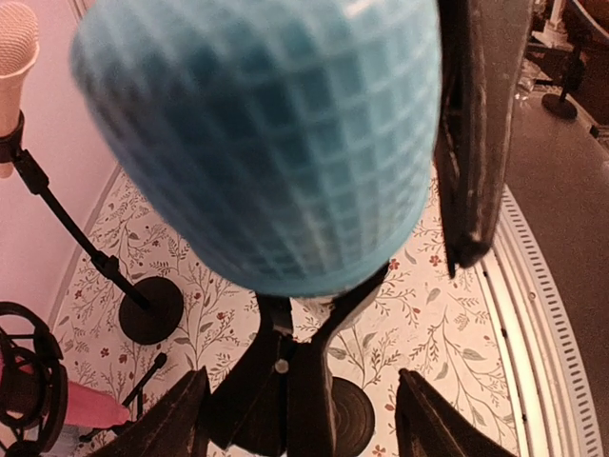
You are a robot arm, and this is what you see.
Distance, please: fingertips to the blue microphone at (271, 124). 8.2 centimeters
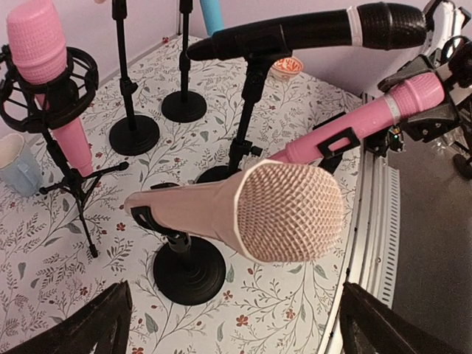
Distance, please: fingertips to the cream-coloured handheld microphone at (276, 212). 4.1 centimeters
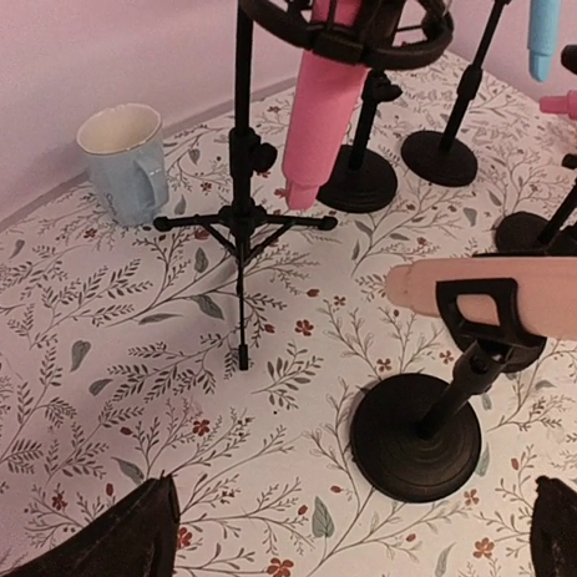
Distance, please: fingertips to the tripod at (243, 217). 28.6 centimeters
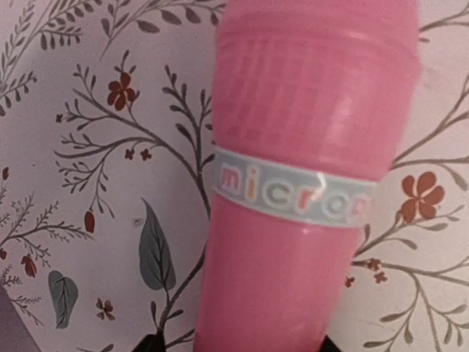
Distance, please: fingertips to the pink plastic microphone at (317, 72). 8.6 centimeters
